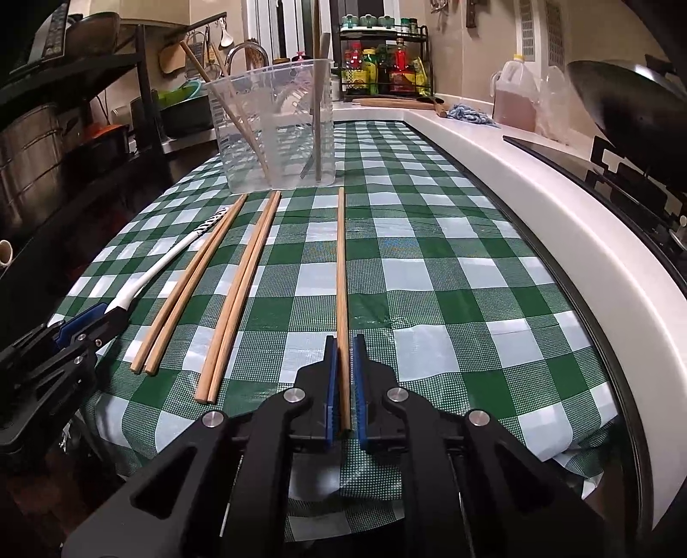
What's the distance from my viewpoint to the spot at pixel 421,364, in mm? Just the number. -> 123
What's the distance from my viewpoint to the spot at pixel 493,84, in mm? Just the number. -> 554
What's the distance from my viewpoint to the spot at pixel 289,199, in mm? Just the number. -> 277
